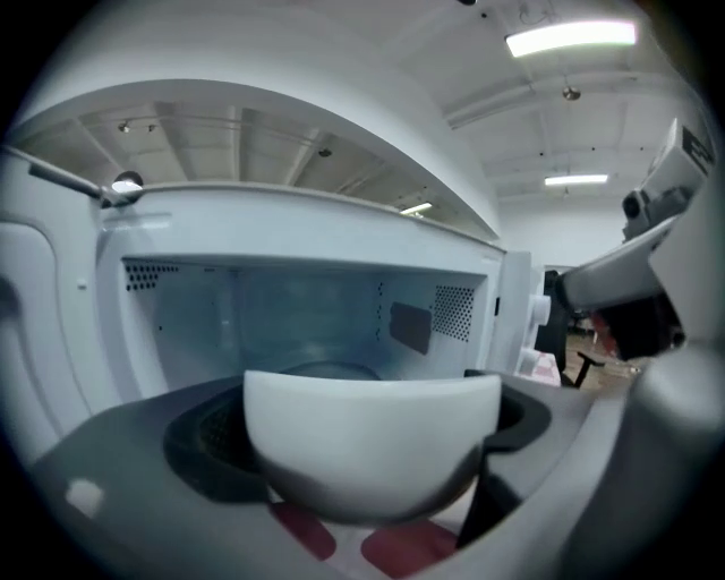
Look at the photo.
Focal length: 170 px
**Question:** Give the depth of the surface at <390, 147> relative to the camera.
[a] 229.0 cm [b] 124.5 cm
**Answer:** b

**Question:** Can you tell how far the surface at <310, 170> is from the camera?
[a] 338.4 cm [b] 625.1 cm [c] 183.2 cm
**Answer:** a

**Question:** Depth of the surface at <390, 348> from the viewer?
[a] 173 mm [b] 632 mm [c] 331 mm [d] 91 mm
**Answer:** c

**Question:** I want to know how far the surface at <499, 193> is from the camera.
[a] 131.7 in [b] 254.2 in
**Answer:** a

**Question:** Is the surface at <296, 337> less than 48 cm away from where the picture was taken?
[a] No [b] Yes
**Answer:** b

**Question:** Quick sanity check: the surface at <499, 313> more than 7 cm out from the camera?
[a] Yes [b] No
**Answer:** a

